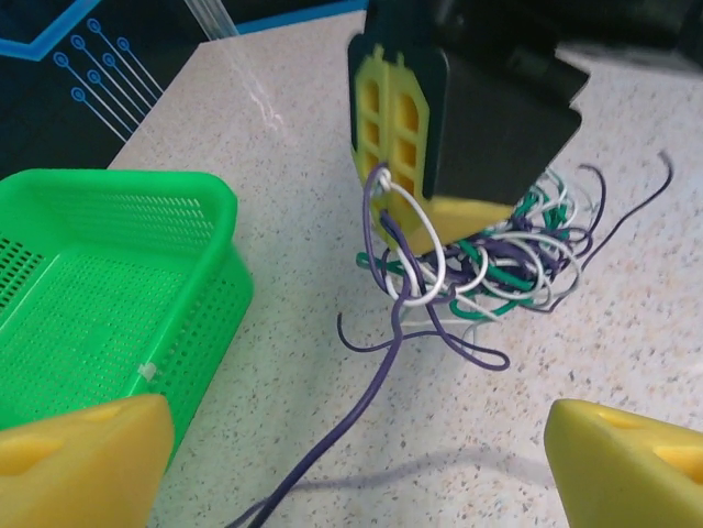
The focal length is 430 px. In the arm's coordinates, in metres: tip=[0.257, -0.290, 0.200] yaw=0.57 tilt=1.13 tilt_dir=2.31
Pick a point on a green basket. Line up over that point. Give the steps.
Green basket: at (127, 286)
Where the gripper would land: (475, 514)
Offset right in the image ≈ -0.314 m
Offset up in the image ≈ 0.208 m
Image right, in the arm's axes = (cos(yaw), sin(yaw)) = (cos(0.57), sin(0.57)) = (0.842, 0.540)
Image up, in the arm's axes = (-sin(yaw), cos(yaw)) = (-0.540, 0.842)
Move = offset right * image right + offset up * image up = -0.314 * (0.842, 0.540) + 0.208 * (-0.540, 0.842) = (-0.377, 0.006) m
Target = tip + move = (0.257, -0.290) + (-0.377, 0.006) = (-0.120, -0.284) m
Length of the move = sqrt((-0.377)^2 + 0.006^2) = 0.377 m
Lined up before the move (within 0.02 m)? 0.377 >= 0.02, so no
